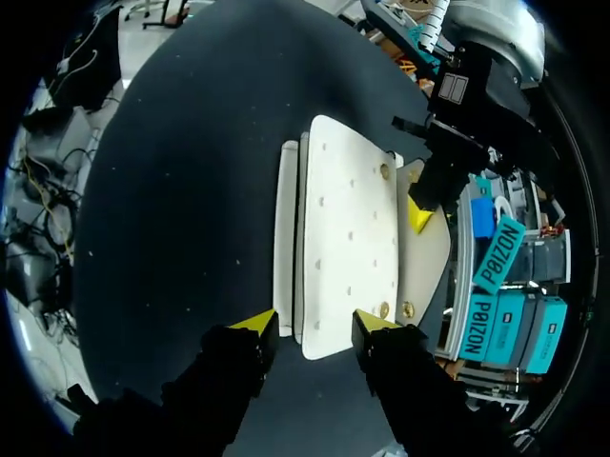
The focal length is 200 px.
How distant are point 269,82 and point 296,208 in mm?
161

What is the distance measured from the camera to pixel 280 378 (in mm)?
176

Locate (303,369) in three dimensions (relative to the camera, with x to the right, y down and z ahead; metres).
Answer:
(-0.014, 0.152, 0.193)

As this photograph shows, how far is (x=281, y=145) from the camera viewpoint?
0.193 m

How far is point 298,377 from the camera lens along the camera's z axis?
7.43 inches

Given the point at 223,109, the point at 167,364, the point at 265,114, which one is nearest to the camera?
the point at 167,364

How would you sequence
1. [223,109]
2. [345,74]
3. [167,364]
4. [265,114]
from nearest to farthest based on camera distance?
[167,364], [223,109], [265,114], [345,74]

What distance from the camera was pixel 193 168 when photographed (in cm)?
14.3

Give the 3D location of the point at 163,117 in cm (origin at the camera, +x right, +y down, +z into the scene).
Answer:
(-14.0, -11.0, 12.1)

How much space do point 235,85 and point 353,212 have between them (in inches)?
7.43

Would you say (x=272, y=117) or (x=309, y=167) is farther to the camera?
(x=272, y=117)

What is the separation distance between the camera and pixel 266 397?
0.163m

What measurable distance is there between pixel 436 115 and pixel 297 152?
14.3 centimetres

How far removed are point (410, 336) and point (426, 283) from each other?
12.1 centimetres

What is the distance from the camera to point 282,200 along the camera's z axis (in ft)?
0.625

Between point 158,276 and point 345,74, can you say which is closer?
point 158,276

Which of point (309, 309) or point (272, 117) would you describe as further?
point (272, 117)

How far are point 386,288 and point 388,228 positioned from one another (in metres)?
0.063

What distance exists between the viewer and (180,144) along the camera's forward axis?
134 millimetres

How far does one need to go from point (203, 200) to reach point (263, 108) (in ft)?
0.392

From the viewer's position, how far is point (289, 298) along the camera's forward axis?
7.41 inches

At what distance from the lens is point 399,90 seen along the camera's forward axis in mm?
378

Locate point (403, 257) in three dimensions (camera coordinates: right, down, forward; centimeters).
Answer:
(9.9, 2.4, 21.2)
